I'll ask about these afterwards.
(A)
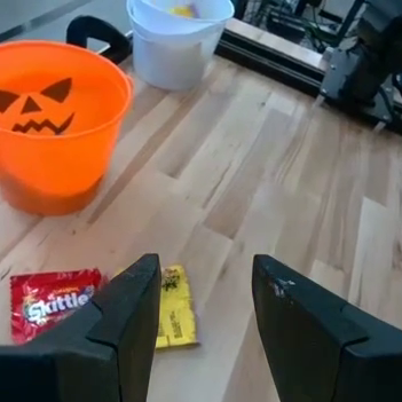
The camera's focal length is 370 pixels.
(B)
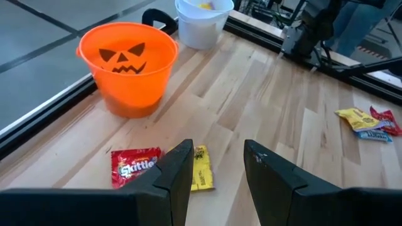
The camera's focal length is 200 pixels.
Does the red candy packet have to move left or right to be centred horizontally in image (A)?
right
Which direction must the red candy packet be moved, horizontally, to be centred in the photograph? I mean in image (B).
right
